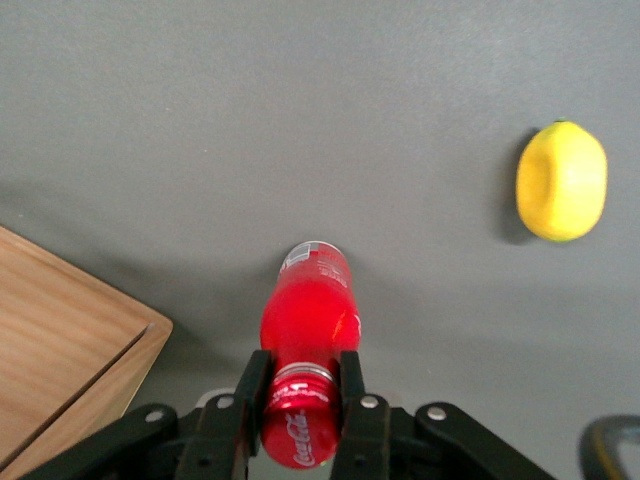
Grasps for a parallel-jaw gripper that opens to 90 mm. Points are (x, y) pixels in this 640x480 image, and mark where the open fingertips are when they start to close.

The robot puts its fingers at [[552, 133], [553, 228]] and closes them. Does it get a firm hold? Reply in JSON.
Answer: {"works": false, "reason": "too_narrow"}

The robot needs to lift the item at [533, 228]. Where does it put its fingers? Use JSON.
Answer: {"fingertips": [[500, 189], [607, 173]]}

